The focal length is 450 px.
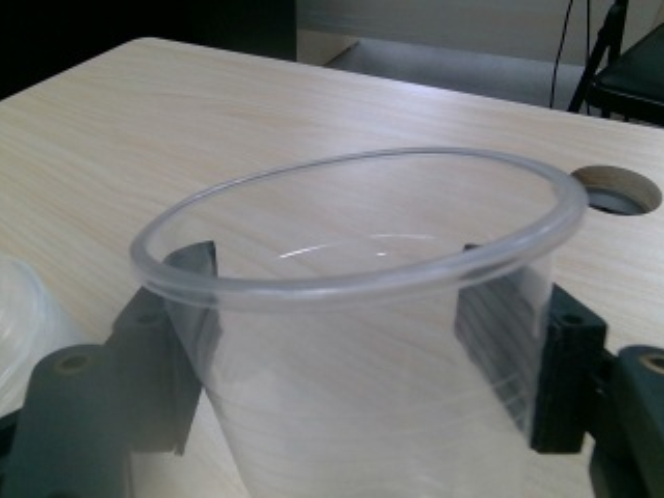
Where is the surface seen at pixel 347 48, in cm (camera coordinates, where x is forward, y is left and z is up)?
(214.1, -7.1, 94.9)

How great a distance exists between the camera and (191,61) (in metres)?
0.491

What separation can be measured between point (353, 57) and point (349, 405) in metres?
2.190

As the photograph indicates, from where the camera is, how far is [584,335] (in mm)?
82

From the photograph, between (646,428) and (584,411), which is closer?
(646,428)

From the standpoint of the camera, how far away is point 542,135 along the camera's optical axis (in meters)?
0.334

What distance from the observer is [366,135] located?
350 millimetres

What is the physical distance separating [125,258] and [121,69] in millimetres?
322

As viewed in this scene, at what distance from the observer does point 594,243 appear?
0.833ft

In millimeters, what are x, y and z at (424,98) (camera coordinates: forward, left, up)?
(388, -78, 128)

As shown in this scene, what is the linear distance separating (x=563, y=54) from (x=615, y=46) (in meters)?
0.526

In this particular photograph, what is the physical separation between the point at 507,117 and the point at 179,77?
320mm

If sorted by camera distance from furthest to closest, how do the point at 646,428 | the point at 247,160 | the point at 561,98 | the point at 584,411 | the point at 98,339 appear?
the point at 561,98
the point at 247,160
the point at 98,339
the point at 584,411
the point at 646,428

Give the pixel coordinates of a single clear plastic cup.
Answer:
(360, 312)

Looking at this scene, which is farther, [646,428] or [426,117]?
[426,117]

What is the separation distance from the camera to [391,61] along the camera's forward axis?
1979 mm

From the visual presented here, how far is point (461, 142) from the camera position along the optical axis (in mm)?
335

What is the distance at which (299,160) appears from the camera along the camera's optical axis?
0.331 m
